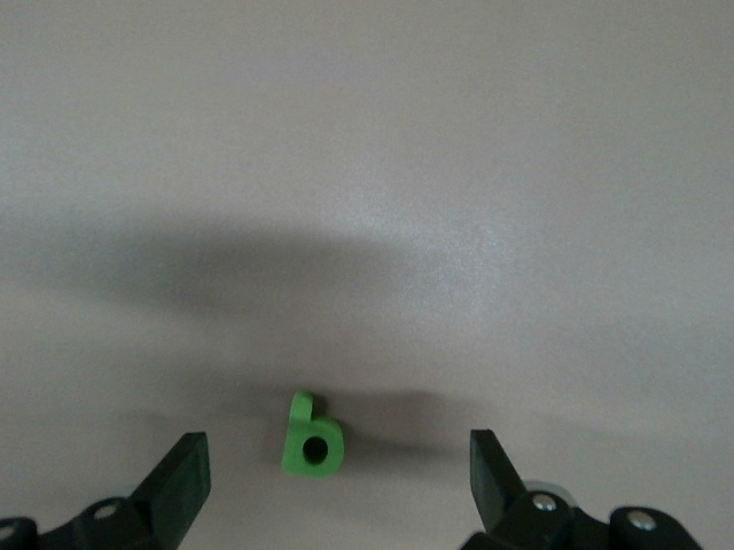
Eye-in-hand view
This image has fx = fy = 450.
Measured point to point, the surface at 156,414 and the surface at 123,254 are 66 mm apart.
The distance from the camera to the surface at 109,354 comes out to 178 mm.
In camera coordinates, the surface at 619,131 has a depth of 183 mm.
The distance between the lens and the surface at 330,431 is 174 mm.
